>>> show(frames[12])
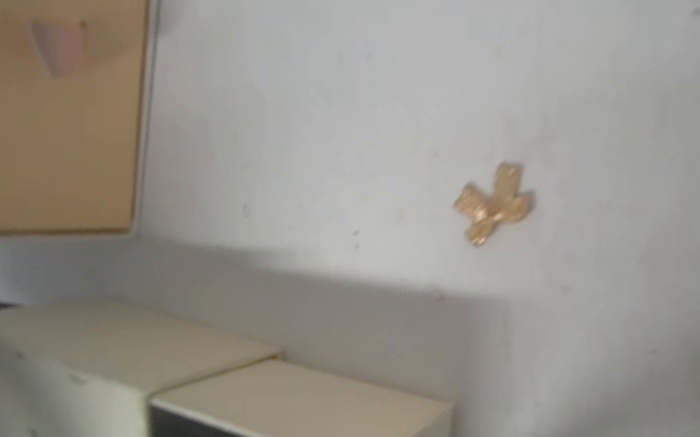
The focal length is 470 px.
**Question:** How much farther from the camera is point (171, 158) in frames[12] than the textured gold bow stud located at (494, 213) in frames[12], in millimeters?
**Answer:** 56

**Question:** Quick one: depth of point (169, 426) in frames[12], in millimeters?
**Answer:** 99

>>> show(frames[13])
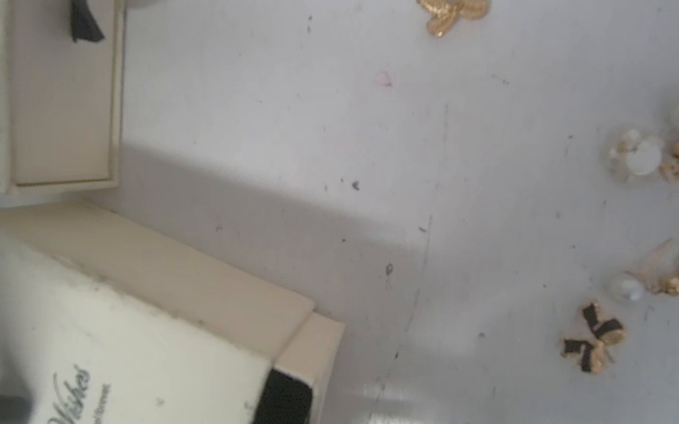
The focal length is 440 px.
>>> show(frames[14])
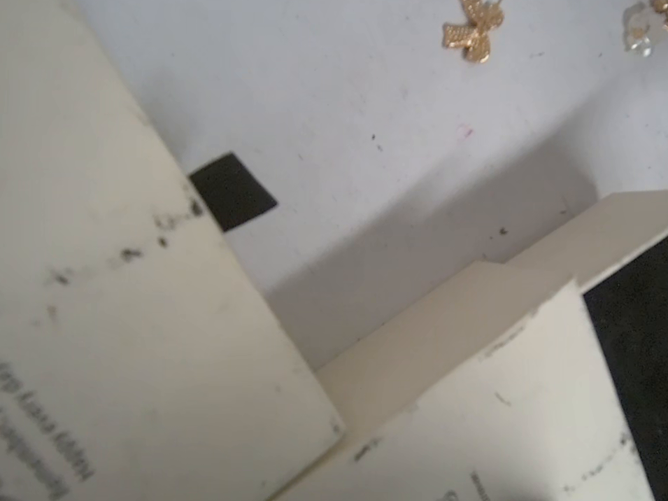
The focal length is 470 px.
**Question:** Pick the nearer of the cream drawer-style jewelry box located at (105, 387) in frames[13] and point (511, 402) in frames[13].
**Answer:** cream drawer-style jewelry box located at (105, 387) in frames[13]

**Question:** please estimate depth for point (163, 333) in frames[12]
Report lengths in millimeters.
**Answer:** 137

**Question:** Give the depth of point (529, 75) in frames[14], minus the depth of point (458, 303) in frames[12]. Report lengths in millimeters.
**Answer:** 26

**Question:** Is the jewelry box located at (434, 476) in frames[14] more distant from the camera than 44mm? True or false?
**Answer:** true

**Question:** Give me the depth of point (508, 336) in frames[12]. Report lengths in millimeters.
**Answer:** 91

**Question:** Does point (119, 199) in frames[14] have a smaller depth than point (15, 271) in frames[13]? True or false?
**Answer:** true

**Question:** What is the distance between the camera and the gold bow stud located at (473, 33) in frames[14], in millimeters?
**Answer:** 117

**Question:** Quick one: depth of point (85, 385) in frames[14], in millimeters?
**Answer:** 65

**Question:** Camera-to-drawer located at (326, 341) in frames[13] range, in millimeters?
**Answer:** 106

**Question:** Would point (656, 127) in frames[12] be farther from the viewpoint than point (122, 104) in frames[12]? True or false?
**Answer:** false

